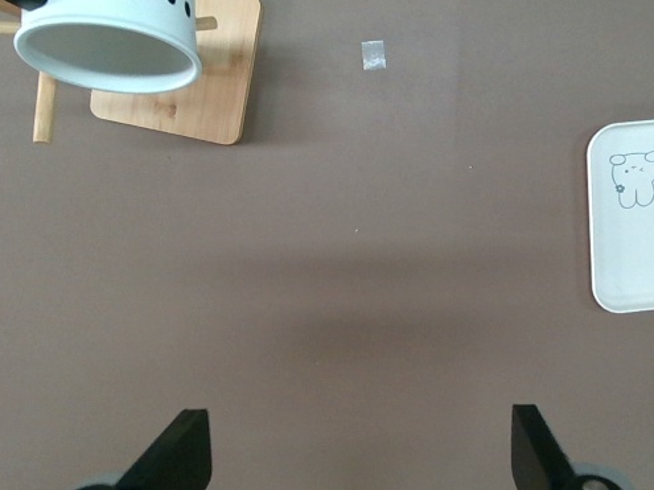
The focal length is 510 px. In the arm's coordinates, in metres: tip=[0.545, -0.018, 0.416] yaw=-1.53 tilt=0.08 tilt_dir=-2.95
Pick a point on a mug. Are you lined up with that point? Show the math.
Mug: pixel (106, 0)
Where the gripper would land: (382, 217)
Offset right in the image ~ -0.133 m
Offset up in the image ~ 0.161 m
Image right, in the arm's axes = (cos(yaw), sin(yaw)) = (cos(-1.53), sin(-1.53)) = (0.041, -0.999)
Image up, in the arm's axes = (-sin(yaw), cos(yaw)) = (0.999, 0.041)
Move = offset right * image right + offset up * image up = -0.133 * (0.041, -0.999) + 0.161 * (0.999, 0.041) = (0.155, 0.139) m
Target = tip + move = (0.545, -0.018) + (0.155, 0.139) = (0.700, 0.121) m
Length of the move = sqrt(0.155**2 + 0.139**2) = 0.208 m
Lined up (within 0.02 m)? 0.208 >= 0.02, so no
